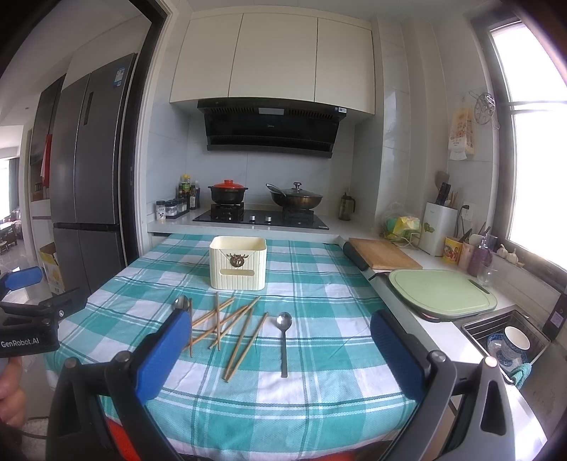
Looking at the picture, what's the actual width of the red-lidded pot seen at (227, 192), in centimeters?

Close to 20.4 centimeters.

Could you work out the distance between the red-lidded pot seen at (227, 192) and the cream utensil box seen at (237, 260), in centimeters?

~77.0 centimeters

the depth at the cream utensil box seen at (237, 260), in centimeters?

About 59.0 centimeters from the camera.

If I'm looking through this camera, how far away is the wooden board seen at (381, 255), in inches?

It's 30.3 inches away.

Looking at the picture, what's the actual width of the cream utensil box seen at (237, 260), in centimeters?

Roughly 15.9 centimeters.

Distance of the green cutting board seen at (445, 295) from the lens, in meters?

Its depth is about 0.484 meters.

